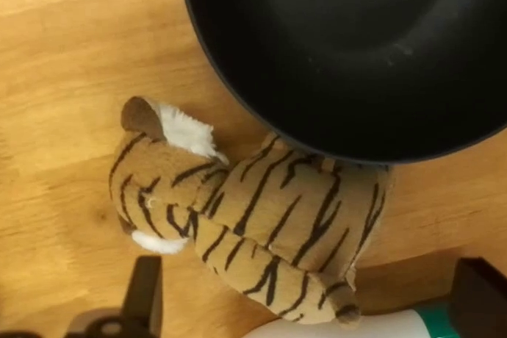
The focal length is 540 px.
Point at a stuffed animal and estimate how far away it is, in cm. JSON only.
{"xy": [283, 214], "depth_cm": 21.8}
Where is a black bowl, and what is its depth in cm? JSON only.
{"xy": [378, 60], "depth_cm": 26.5}
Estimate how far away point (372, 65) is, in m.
0.265
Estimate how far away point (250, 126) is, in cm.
28.3
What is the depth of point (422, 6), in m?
0.259
